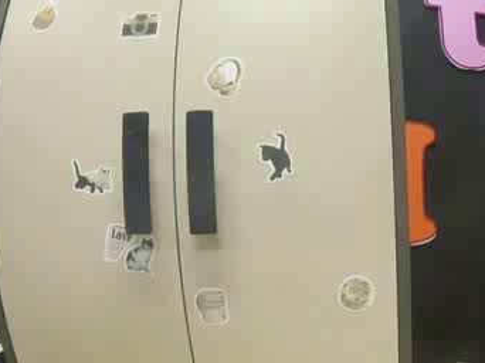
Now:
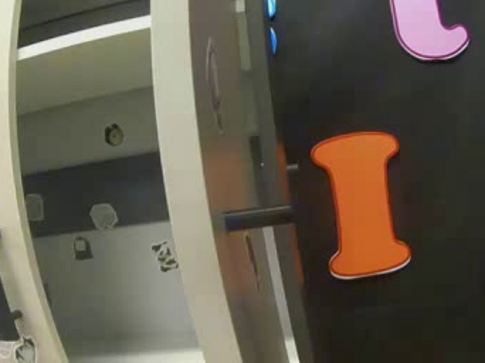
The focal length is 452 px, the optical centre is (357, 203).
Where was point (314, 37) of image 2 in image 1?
hidden
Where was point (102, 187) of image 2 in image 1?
hidden
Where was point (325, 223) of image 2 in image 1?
hidden
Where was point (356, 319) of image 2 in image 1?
hidden
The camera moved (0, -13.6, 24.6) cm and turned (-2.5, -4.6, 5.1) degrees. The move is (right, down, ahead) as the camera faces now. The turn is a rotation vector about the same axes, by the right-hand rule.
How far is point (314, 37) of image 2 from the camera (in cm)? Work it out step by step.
Same point in image 1: hidden, so can't triangulate
Depth ≈ 60.2 cm
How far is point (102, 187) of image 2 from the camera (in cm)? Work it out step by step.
Same point in image 1: hidden, so can't triangulate
Depth ≈ 48.1 cm
